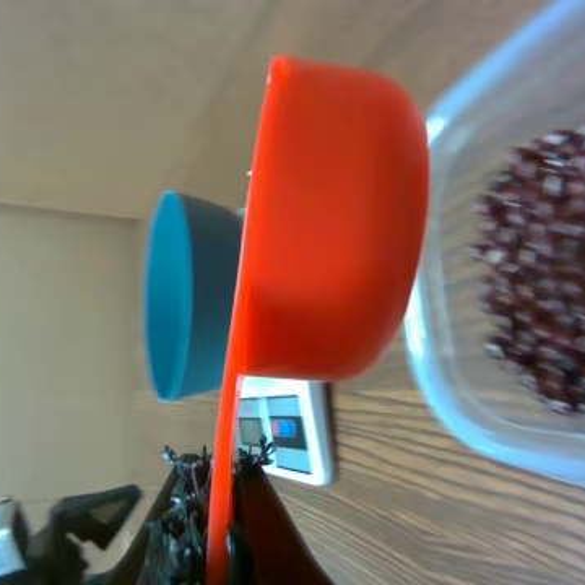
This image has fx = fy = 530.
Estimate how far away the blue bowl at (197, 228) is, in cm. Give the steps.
Actual size ≈ 14.4 cm
Opposite edges: (173, 398), (200, 200)
Size in the image = √((200 − 173)² + (398 − 200)²) = 200 px
Depth = focal length × actual size / size in the image = 530 × 14.4 / 200 = 38.2 cm
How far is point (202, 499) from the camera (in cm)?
7.3
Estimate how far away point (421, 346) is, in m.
0.178
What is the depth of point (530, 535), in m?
0.217
